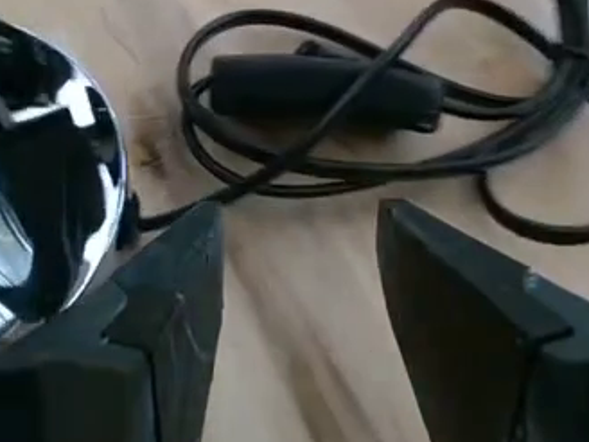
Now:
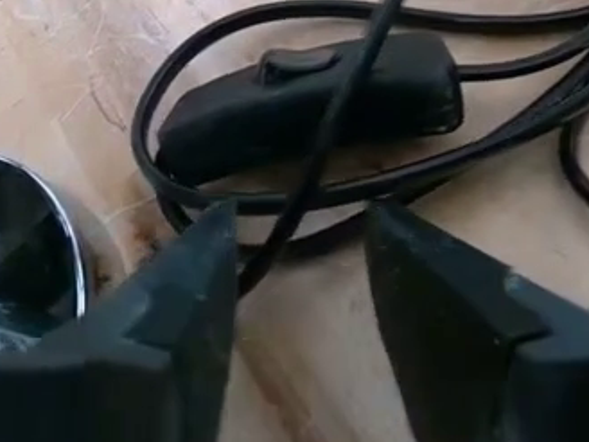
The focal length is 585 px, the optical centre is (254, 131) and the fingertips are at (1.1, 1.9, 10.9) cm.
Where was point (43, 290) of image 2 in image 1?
[79, 156]
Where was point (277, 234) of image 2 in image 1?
[261, 175]
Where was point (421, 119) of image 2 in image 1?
[393, 121]
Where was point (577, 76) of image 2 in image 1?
[501, 137]
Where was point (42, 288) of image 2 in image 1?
[78, 154]
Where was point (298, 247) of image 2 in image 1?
[281, 186]
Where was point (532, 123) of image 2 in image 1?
[472, 161]
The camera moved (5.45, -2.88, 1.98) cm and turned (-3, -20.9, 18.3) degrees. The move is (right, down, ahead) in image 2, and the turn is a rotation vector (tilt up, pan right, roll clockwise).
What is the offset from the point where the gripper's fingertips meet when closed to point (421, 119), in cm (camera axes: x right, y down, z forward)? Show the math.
Match in image 1: (393, 121)
Lens distortion: small
Corrected for the turn = (393, 121) rotated by (3, 20.9, -18.3) degrees = (631, -3)
Disparity in x = 631 - 421 = 210 px
Pixels from centre = 631 - 254 = 377 px
Depth = (focal length × move right - pixels from centre × move ahead) / disparity = (585 × 5.45 - 377 × 1.98) / 210 = (3188.25 - 746.46) / 210 = 2441.79 / 210 = 11.6 cm
Right of the camera = (x - centre x) × depth / focal length = (421 - 254) × 11.6 / 585 = 3.3 cm
Down from the camera = (y - centre y) × depth / focal length = (119 - 131) × 11.6 / 585 = -0.2 cm
Offset = (right, down, depth) - fingertips = (3.3, -0.2, 11.6) - (1.1, 1.9, 10.9) = (2.2, -2.1, 0.7) cm
Between the fingers? maybe
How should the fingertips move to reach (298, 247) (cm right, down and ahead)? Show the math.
Match in image 1: (281, 186)
Lens distortion: small
Corrected for the turn = (281, 186) rotated by (3, 20.9, -18.3) degrees = (518, 111)
Disparity in x = 518 - 298 = 220 px
Pixels from centre = 518 - 254 = 264 px
Depth = (focal length × move right - pixels from centre × move ahead) / disparity = (585 × 5.45 - 264 × 1.98) / 220 = (3188.25 - 522.72) / 220 = 2665.53 / 220 = 12.1 cm
Right of the camera = (x - centre x) × depth / focal length = (298 - 254) × 12.1 / 585 = 0.9 cm
Down from the camera = (y - centre y) × depth / focal length = (247 - 131) × 12.1 / 585 = 2.4 cm
Offset = (right, down, depth) - fingertips = (0.9, 2.4, 12.1) - (1.1, 1.9, 10.9) = (-0.2, 0.5, 1.2) cm
Between the fingers? maybe
